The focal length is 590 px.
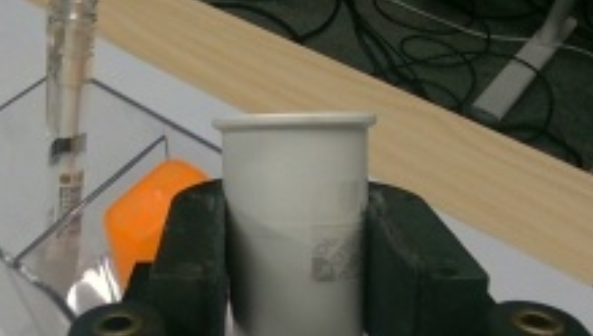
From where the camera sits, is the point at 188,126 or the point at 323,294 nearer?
the point at 323,294

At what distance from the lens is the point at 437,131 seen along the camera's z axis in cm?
35.9

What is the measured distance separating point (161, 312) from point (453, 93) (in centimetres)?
130.4

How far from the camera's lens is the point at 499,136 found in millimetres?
360

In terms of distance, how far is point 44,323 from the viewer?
149mm

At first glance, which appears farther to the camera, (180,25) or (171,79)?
(180,25)

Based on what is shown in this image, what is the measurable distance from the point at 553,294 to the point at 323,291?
0.210 m

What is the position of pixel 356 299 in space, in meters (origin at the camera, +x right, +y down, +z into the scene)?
(0.009, 0.020, 0.091)

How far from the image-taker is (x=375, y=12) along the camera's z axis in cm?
150.0

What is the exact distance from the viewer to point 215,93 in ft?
1.190

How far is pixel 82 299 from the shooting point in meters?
0.140

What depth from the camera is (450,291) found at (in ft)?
0.235

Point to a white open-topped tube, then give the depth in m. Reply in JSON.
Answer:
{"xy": [299, 280], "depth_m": 0.087}

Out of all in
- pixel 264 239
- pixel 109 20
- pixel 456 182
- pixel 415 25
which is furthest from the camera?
pixel 415 25

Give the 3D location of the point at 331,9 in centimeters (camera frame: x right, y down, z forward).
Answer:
(8.3, -39.1, 149.5)

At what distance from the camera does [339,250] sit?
8.9 centimetres

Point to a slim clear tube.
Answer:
(69, 104)

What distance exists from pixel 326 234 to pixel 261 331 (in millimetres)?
18

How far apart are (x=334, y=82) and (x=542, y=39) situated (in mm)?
1183
